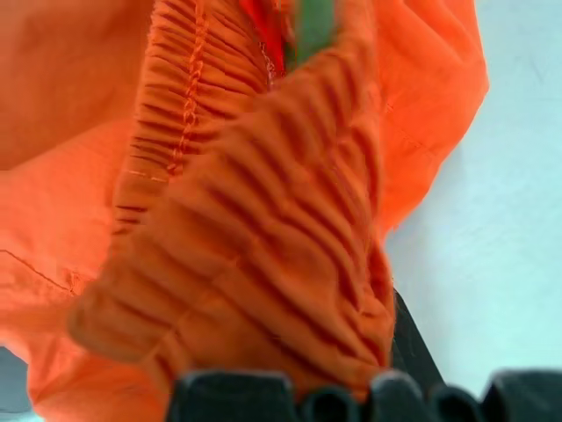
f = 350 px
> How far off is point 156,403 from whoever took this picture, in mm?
Around 99 mm.
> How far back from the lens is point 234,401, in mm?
Around 51 mm.
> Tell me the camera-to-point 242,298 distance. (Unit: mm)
Around 88 mm.
